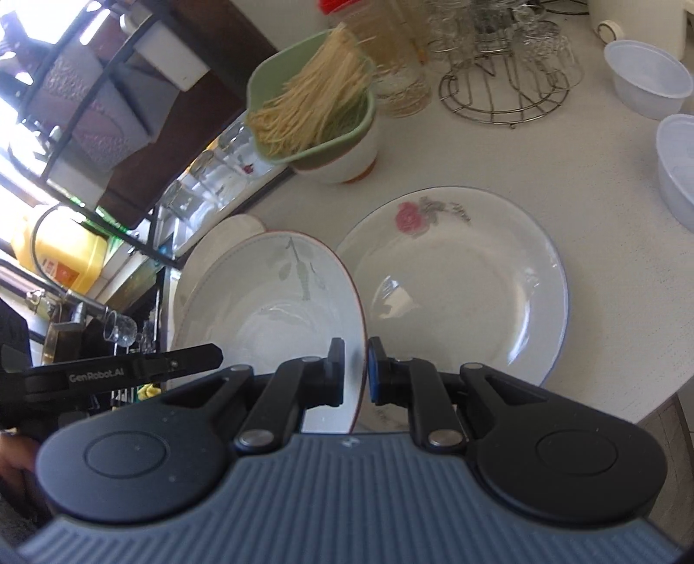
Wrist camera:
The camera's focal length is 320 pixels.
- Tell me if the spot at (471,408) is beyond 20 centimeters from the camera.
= no
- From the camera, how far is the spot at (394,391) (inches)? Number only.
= 3.6
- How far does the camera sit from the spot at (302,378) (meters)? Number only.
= 0.085
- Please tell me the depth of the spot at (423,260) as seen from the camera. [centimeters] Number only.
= 27.1
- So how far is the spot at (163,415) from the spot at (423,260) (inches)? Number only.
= 9.5
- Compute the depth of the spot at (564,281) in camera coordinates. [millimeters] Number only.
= 176
